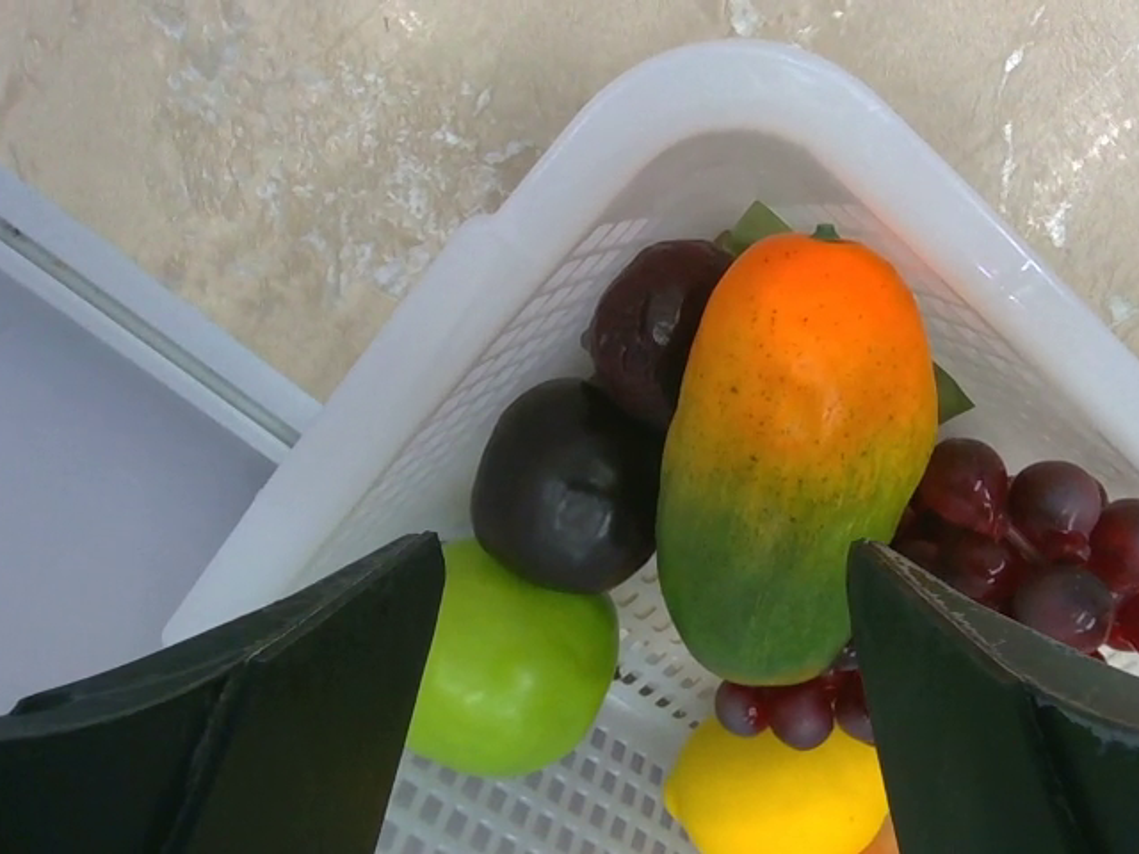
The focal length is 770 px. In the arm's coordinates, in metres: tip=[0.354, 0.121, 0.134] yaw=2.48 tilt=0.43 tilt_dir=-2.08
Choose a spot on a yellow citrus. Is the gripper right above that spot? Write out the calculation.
Yellow citrus: at (762, 799)
Where the gripper would land: (656, 484)
Error right in the picture ≈ 0.035 m
Error up in the picture ≈ -0.145 m
Picture right, in the arm's axes = (cos(yaw), sin(yaw)) = (cos(2.48), sin(2.48)) = (-0.789, 0.614)
Picture up, in the arm's axes = (-sin(yaw), cos(yaw)) = (-0.614, -0.789)
Move = error right * picture right + error up * picture up = 0.035 * (-0.789, 0.614) + (-0.145) * (-0.614, -0.789) = (0.061, 0.136) m
Goal = tip + move = (0.354, 0.121) + (0.061, 0.136) = (0.415, 0.257) m
Length of the move = sqrt(0.061^2 + 0.136^2) = 0.149 m
Lined up (within 0.02 m)? 0.149 >= 0.02, so no
